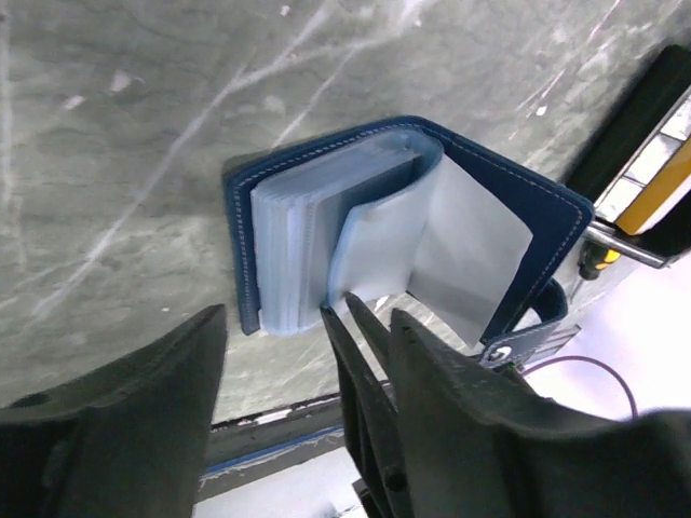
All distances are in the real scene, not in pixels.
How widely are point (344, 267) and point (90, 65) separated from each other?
12.2 centimetres

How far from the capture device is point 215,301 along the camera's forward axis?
0.682 ft

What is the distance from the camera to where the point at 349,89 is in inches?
6.45

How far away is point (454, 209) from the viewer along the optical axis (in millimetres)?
194

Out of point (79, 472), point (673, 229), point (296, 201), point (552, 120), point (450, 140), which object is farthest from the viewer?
point (673, 229)

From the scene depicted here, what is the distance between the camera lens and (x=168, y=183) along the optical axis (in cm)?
15.0

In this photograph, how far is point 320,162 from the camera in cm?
17.2

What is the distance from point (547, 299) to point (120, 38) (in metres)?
0.169

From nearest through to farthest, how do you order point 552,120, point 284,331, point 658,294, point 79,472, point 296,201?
1. point 79,472
2. point 296,201
3. point 284,331
4. point 552,120
5. point 658,294

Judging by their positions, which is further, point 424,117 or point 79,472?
point 424,117

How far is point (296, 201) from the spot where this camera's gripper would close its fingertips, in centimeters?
4.0

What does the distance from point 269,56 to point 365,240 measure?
0.269 feet

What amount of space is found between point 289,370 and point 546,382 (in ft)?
2.378

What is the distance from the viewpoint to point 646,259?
0.999ft

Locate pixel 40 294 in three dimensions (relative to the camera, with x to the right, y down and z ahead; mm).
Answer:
(-103, 12, 152)

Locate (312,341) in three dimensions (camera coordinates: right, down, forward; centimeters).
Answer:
(-2.1, 5.2, 29.2)

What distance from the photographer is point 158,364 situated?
93 mm

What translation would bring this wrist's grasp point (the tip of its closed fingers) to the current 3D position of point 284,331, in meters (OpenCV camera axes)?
(-0.017, 0.016, 0.072)

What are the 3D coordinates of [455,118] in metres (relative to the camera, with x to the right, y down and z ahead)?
(0.048, -0.062, 0.209)

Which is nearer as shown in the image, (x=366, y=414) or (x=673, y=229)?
(x=366, y=414)

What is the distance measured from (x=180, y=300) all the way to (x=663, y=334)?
80.3 centimetres

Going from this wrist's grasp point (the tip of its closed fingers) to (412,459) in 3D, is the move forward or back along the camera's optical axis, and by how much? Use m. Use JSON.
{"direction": "back", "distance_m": 0.040}

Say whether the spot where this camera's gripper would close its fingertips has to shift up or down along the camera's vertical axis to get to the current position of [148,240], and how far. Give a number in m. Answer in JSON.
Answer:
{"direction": "up", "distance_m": 0.025}

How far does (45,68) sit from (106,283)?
0.263ft

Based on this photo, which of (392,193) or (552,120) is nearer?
(392,193)

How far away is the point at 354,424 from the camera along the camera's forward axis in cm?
22.8

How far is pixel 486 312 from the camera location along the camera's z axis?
0.198 metres
